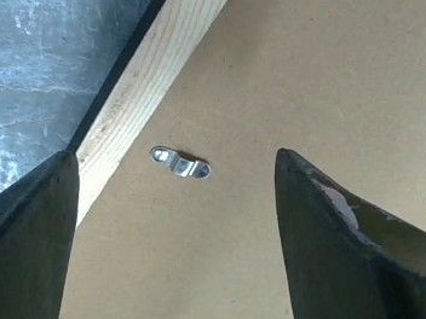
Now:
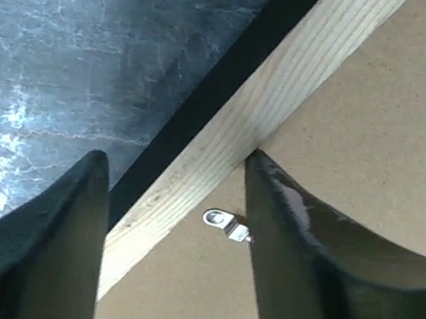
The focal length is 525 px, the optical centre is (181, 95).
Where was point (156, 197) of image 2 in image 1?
[103, 128]
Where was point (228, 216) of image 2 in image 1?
[171, 153]
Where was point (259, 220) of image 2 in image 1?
on the gripper
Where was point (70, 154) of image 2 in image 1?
[31, 108]
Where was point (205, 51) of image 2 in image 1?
out of view
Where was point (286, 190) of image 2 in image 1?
on the gripper
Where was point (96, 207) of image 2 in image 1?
on the gripper
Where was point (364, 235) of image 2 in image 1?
on the gripper
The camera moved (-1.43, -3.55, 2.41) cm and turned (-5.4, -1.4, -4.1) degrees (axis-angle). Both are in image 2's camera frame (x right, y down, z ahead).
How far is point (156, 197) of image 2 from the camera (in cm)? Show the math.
In image 1: (103, 128)
Lens distortion: small
With the camera's turn undone = (103, 128) rotated by (5.4, 1.4, 4.1) degrees = (116, 73)
Parallax in y = 73 - 197 = -124 px
Pixels from centre = 73 - 95 = -22 px
Depth = (focal length × move down - pixels from centre × move ahead) / parallax = (525 × (-3.55) - (-22) × 2.41) / (-124) = (-1863.75 - (-53.02)) / (-124) = -1810.73 / (-124) = 14.6 cm
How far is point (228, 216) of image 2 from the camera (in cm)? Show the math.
In image 1: (171, 153)
Lens distortion: small
With the camera's turn undone = (171, 153) rotated by (5.4, 1.4, 4.1) degrees = (182, 103)
Parallax in y = 103 - 216 = -113 px
Pixels from centre = 103 - 95 = 8 px
Depth = (focal length × move down - pixels from centre × move ahead) / parallax = (525 × (-3.55) - 8 × 2.41) / (-113) = (-1863.75 - 19.28) / (-113) = -1883.03 / (-113) = 16.7 cm
